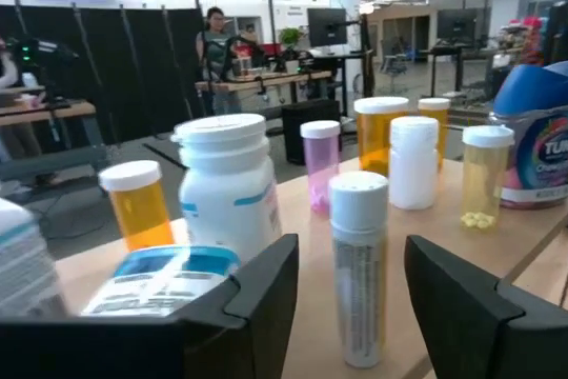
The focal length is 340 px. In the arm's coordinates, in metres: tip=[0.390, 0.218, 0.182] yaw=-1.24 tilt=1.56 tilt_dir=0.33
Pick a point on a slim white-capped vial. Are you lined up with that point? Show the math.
Slim white-capped vial: pixel (359, 262)
Spot straight below the gripper: (358, 251)
Gap right in the image ~ 0.000 m
Gap up in the image ~ 0.000 m
Image right, in the arm's axes = (cos(yaw), sin(yaw)) = (cos(-1.24), sin(-1.24)) = (0.325, -0.946)
Image up, in the arm's axes = (-sin(yaw), cos(yaw)) = (0.946, 0.325)
Move = gap right * image right + gap up * image up = 0.000 * (0.325, -0.946) + 0.000 * (0.946, 0.325) = (0.000, 0.000) m
Goal = tip + move = (0.390, 0.218) + (0.000, 0.000) = (0.390, 0.218) m
Distance to move = sqrt(0.000**2 + 0.000**2) = 0.000 m
Lined up (within 0.02 m)? 0.000 < 0.02, so yes
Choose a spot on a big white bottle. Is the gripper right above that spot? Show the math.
Big white bottle: pixel (229, 190)
Spot straight below the gripper: (358, 251)
Gap right in the image ~ -0.050 m
Gap up in the image ~ 0.039 m
Image right, in the arm's axes = (cos(yaw), sin(yaw)) = (cos(-1.24), sin(-1.24)) = (0.325, -0.946)
Image up, in the arm's axes = (-sin(yaw), cos(yaw)) = (0.946, 0.325)
Move = gap right * image right + gap up * image up = -0.050 * (0.325, -0.946) + 0.039 * (0.946, 0.325) = (0.021, 0.060) m
Goal = tip + move = (0.390, 0.218) + (0.021, 0.060) = (0.411, 0.278) m
Distance to move = sqrt(0.021**2 + 0.060**2) = 0.064 m
Lined up (within 0.02 m)? 0.064 >= 0.02, so no
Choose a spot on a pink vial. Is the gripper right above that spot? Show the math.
Pink vial: pixel (320, 163)
Spot straight below the gripper: (358, 251)
Gap right in the image ~ -0.016 m
Gap up in the image ~ 0.136 m
Image right, in the arm's axes = (cos(yaw), sin(yaw)) = (cos(-1.24), sin(-1.24)) = (0.325, -0.946)
Image up, in the arm's axes = (-sin(yaw), cos(yaw)) = (0.946, 0.325)
Move = gap right * image right + gap up * image up = -0.016 * (0.325, -0.946) + 0.136 * (0.946, 0.325) = (0.123, 0.059) m
Goal = tip + move = (0.390, 0.218) + (0.123, 0.059) = (0.513, 0.277) m
Distance to move = sqrt(0.123**2 + 0.059**2) = 0.136 m
Lined up (within 0.02 m)? 0.136 >= 0.02, so no
